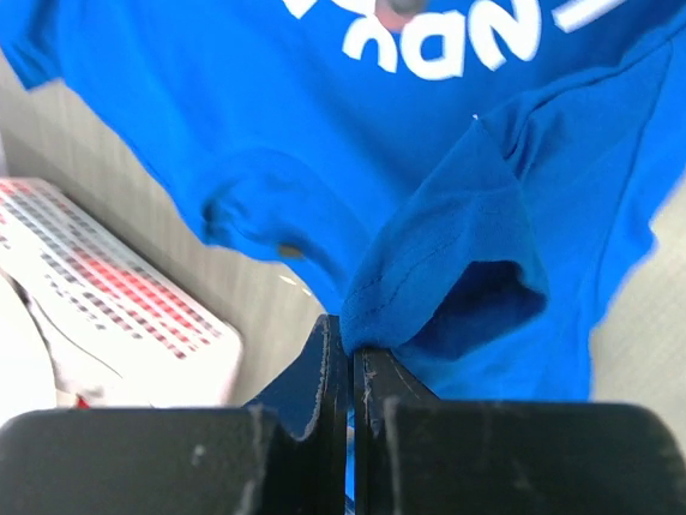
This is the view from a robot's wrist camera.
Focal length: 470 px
The spot at pixel (228,255) — depth? Reply in plain English. Answer: From the lens, the spot at pixel (228,255) is about 375mm away.
How far away does the spot at pixel (5,17) sit from the point where this was shot? Reply in plain English. Answer: From the lens, the spot at pixel (5,17) is about 336mm away.
which one is more distant the spot at pixel (625,247) or the spot at pixel (163,88)
Reply in plain English. Answer: Depth comparison of the spot at pixel (625,247) and the spot at pixel (163,88): the farther is the spot at pixel (163,88).
the depth at the spot at pixel (642,237)? Reply in plain English. Answer: In camera coordinates, the spot at pixel (642,237) has a depth of 200mm.
Of the spot at pixel (599,65) and the spot at pixel (324,72), which sits deeper in the scene? Reply in plain English. Answer: Of the spot at pixel (599,65) and the spot at pixel (324,72), the one sitting further away is the spot at pixel (324,72).
